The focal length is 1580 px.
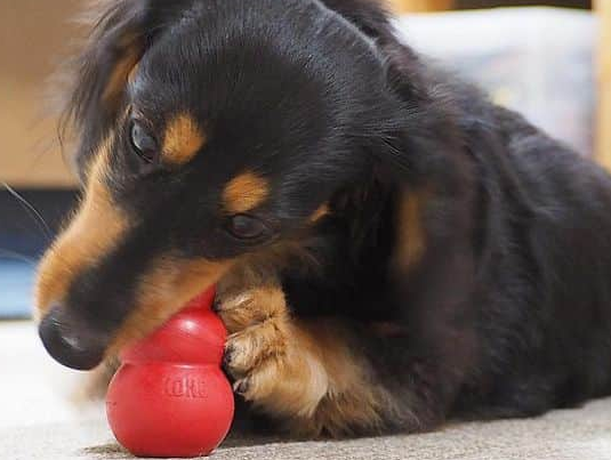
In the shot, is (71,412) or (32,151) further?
(32,151)

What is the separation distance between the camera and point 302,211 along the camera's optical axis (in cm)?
135

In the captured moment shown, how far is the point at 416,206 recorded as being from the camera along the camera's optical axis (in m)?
1.41

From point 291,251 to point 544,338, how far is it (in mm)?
349

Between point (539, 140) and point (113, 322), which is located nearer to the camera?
point (113, 322)

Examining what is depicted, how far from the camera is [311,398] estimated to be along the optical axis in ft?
4.58

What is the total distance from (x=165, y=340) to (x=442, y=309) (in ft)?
0.90

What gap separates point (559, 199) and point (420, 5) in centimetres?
222

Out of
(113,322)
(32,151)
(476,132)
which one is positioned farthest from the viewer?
(32,151)

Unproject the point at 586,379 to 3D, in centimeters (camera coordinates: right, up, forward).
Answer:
(31, -16, 173)

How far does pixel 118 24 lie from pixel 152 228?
0.32 metres

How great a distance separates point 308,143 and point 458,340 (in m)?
0.27

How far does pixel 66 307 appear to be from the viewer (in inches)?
50.4

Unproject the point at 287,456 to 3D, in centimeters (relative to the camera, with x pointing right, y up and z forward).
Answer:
(-2, -19, 133)

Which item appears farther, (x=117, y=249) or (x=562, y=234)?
(x=562, y=234)

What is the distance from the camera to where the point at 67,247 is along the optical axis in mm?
1335

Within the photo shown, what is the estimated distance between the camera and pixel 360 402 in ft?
4.68

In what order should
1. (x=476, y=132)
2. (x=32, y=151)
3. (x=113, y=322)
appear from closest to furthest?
1. (x=113, y=322)
2. (x=476, y=132)
3. (x=32, y=151)

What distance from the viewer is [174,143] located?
129 cm

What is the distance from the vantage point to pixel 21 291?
2.95 meters

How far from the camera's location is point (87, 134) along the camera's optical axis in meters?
1.59

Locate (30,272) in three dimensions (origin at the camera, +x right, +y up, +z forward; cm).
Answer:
(-60, -9, 342)

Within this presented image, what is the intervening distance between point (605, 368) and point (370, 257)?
1.45ft
